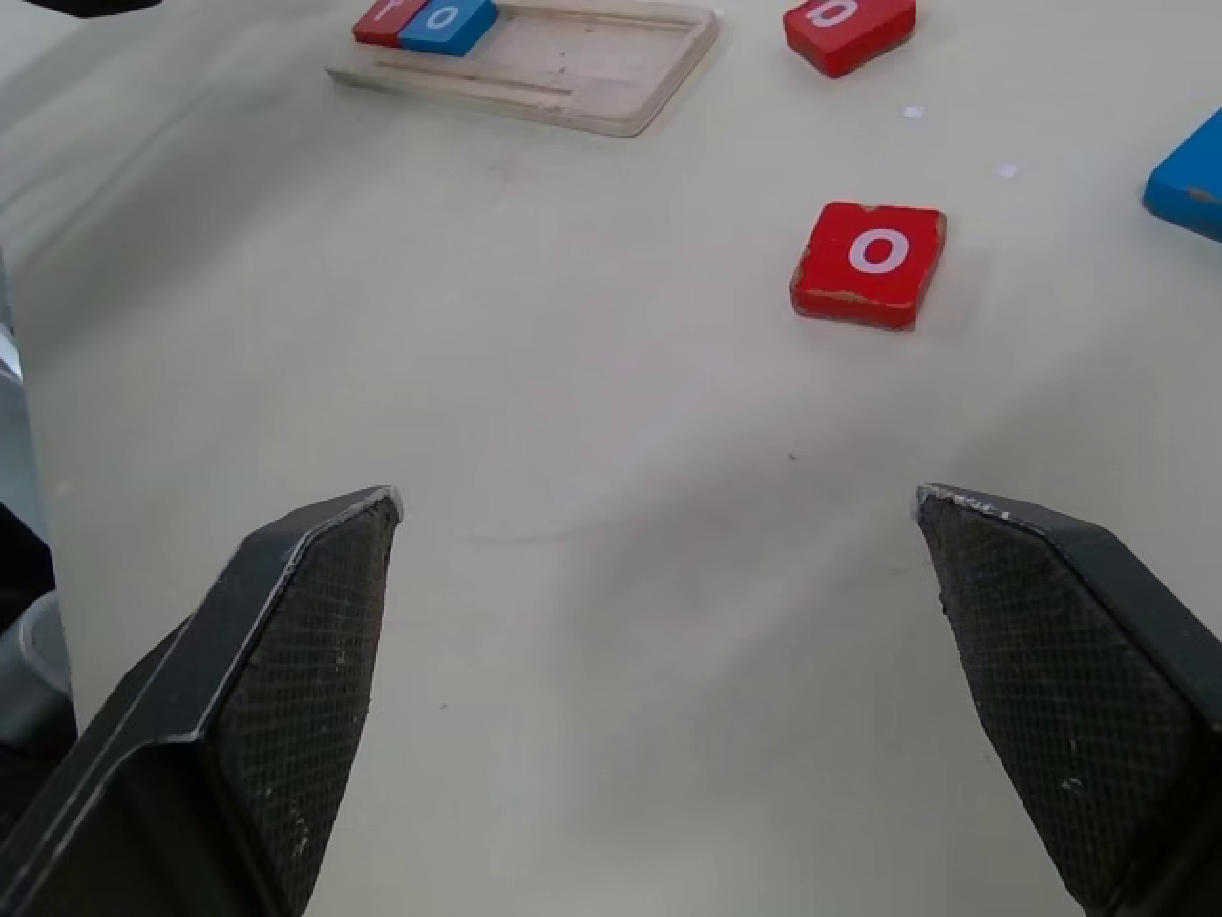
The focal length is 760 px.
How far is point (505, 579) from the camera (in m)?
0.179
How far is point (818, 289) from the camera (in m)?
0.182
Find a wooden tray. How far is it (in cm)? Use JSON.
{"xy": [587, 65], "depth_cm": 27.1}
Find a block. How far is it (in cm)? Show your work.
Pixel: (867, 262)
Edges: (802, 254), (933, 271)
Apparent size = sqrt((933 - 802)^2 + (271 - 254)^2) = 132 px
Actual size: about 3.1 cm
Depth = focal length * actual size / apparent size = 760 * 3.1 / 132 = 17.8 cm
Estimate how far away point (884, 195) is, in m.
0.197
